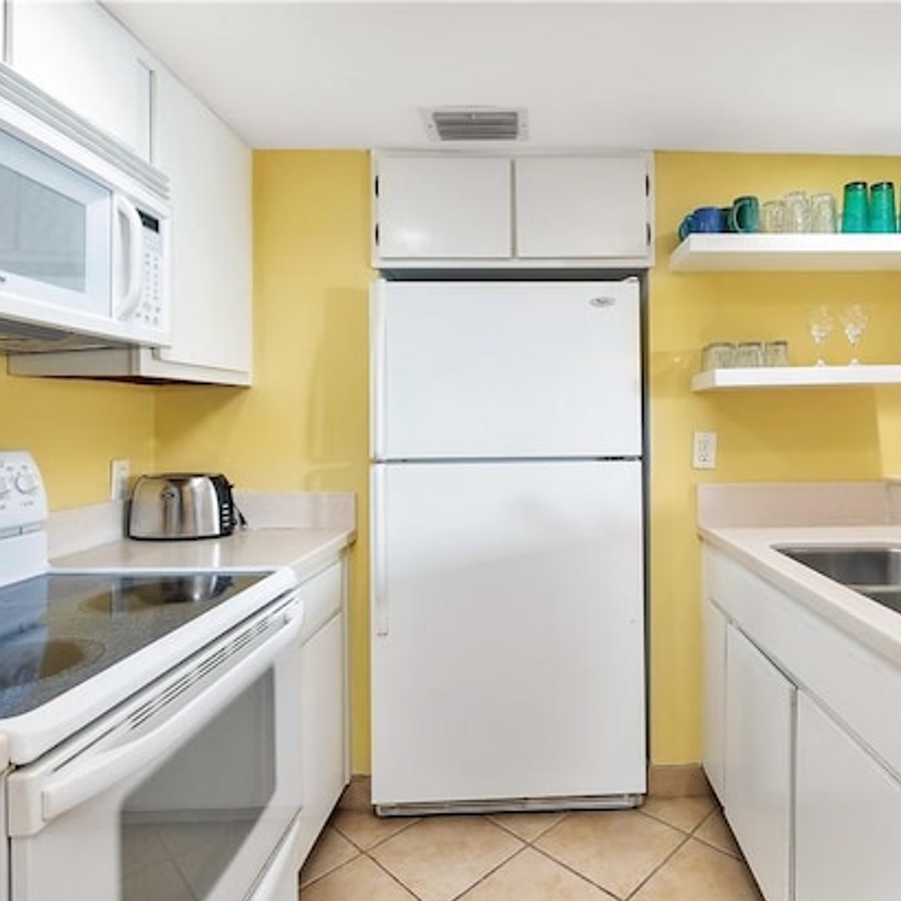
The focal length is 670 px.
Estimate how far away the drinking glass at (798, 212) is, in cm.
205.1
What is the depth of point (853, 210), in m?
2.031
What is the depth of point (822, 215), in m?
2.045
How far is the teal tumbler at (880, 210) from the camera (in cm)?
202.0
